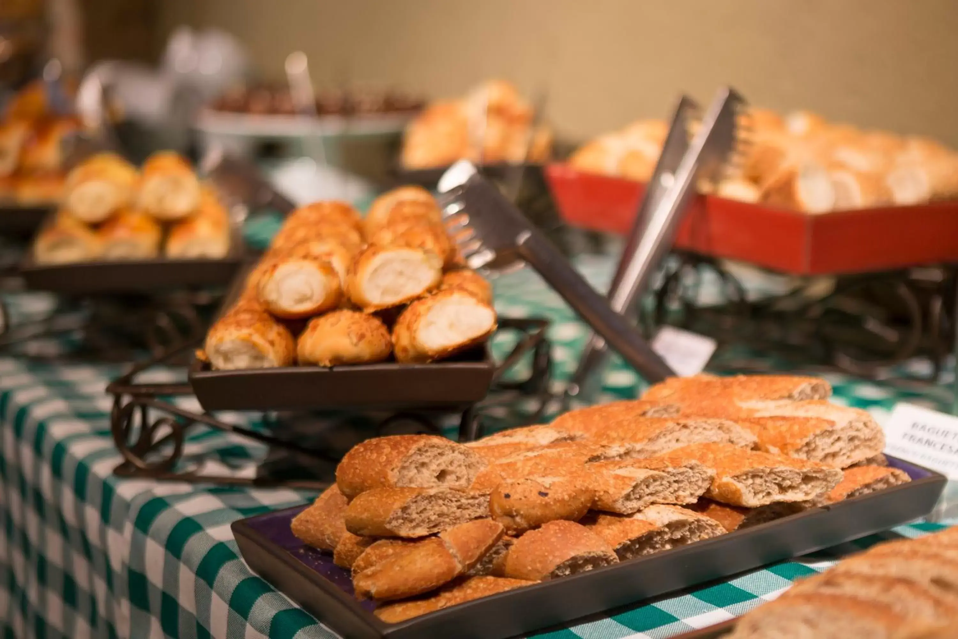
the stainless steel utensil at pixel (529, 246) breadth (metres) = 0.035
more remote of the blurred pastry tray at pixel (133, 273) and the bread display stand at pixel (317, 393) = blurred pastry tray
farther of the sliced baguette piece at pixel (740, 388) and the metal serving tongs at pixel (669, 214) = metal serving tongs
